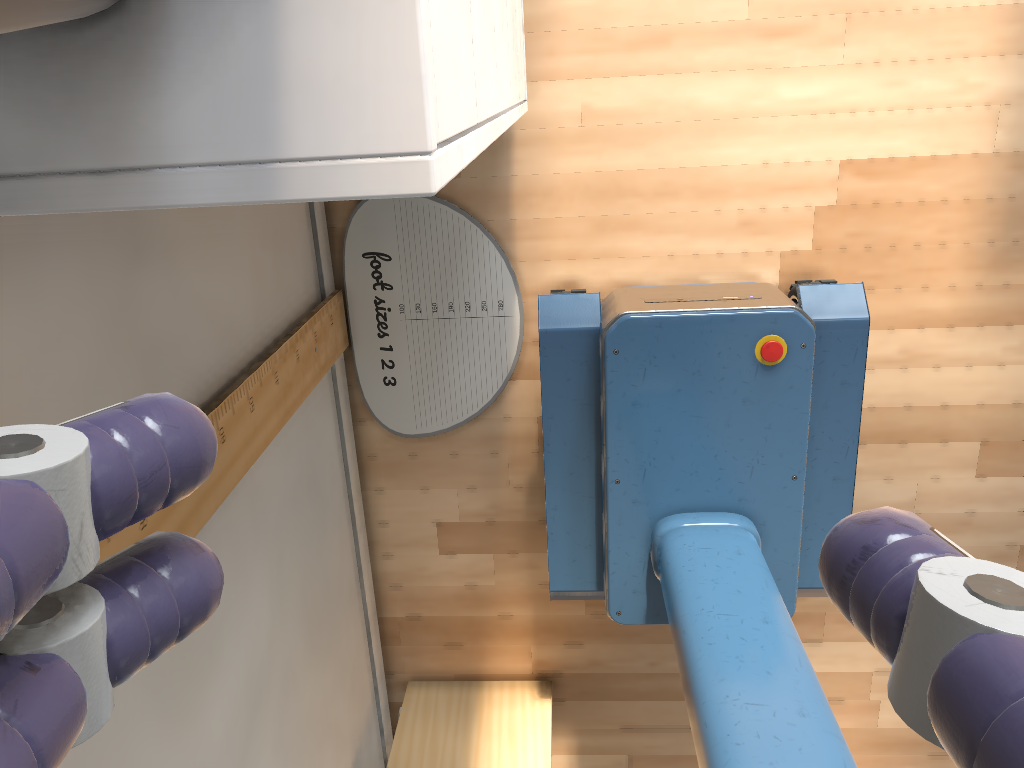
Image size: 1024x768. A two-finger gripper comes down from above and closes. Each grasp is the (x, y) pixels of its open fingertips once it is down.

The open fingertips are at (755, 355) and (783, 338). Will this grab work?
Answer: Yes

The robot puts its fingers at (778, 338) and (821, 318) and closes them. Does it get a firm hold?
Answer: No

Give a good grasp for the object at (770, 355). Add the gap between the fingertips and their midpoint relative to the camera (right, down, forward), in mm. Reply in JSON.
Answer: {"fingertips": [[746, 360], [796, 339]], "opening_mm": 79, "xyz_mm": [391, -51, 1236]}

